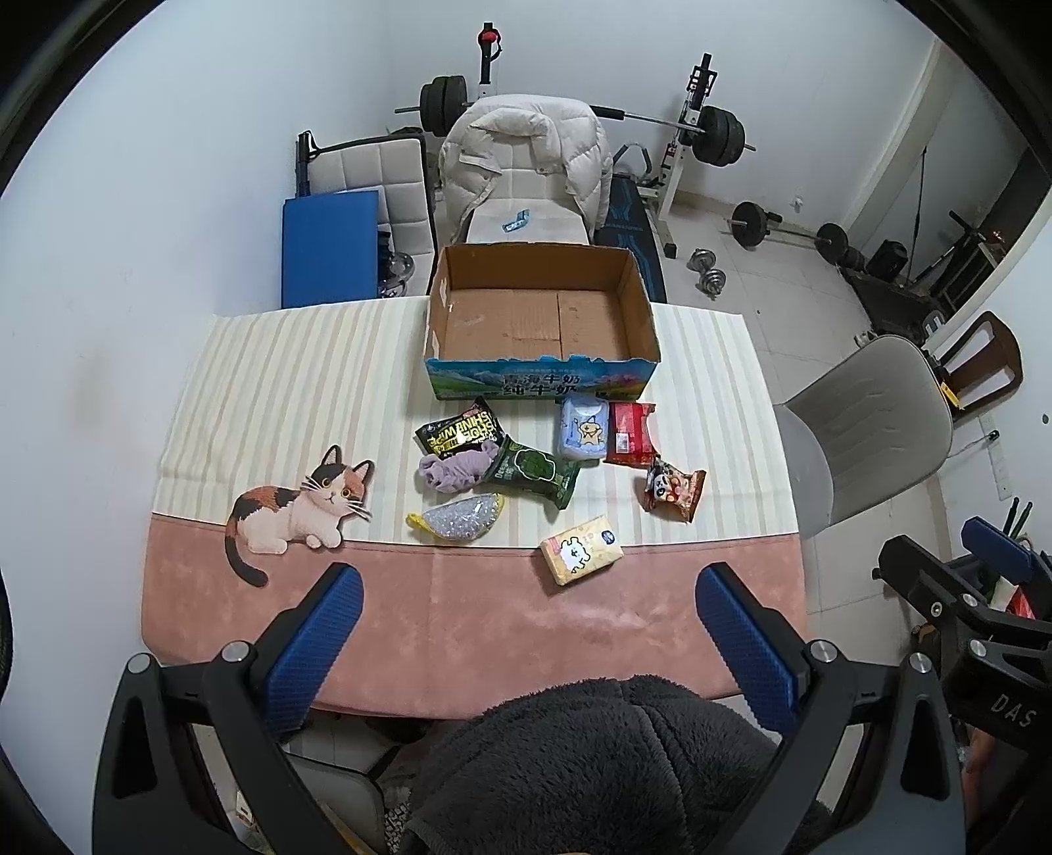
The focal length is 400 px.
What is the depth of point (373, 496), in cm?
55.0
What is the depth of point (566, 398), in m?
0.597
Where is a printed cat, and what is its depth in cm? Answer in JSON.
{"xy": [299, 510], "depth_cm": 53.3}
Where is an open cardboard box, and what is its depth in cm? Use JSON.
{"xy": [538, 385], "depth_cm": 58.2}
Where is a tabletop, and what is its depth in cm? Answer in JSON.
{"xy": [275, 394], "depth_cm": 60.8}
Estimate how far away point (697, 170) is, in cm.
180.4
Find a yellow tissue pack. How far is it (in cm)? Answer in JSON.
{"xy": [582, 550], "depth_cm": 49.8}
